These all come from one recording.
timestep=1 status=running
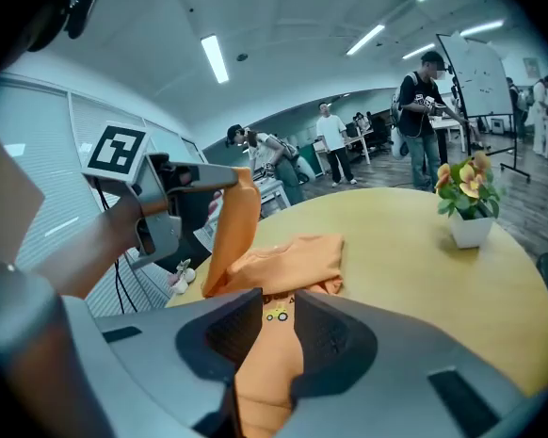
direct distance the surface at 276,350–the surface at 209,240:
1.90 m
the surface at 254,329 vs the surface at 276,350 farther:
the surface at 276,350
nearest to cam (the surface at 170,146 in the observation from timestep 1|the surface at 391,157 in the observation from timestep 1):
the surface at 170,146 in the observation from timestep 1
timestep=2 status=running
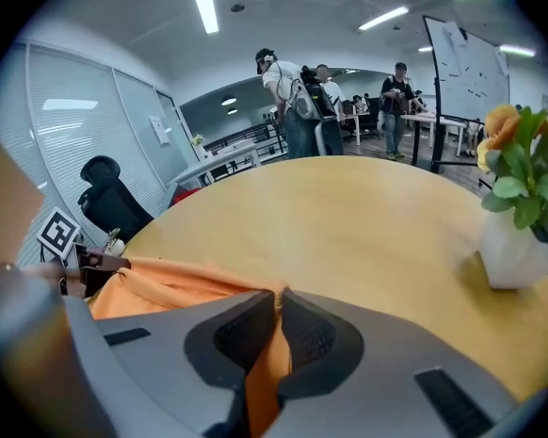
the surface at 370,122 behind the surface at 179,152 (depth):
0.90 m
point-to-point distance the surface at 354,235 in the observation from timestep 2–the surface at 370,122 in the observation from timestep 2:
4.71 m
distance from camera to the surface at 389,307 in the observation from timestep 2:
0.08 m
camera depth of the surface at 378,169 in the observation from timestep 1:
2.43 m
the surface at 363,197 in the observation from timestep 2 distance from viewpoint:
0.19 m
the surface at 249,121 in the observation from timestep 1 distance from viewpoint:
3.21 m
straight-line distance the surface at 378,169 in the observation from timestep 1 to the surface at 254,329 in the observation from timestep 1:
3.37 m
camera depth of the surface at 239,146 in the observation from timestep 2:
1.46 m
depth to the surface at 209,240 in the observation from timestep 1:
1.84 m
